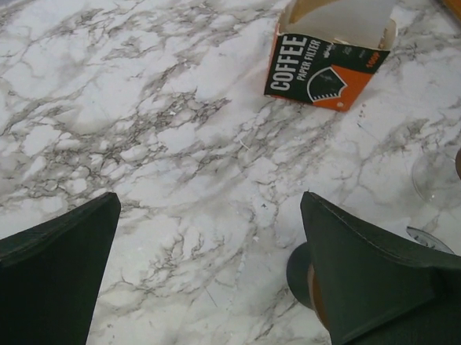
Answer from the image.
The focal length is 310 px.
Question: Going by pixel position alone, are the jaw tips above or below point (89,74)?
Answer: Below

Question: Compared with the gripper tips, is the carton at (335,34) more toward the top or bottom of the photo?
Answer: Top

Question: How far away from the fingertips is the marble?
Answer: Approx. 398 mm

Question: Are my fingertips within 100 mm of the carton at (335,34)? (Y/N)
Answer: N

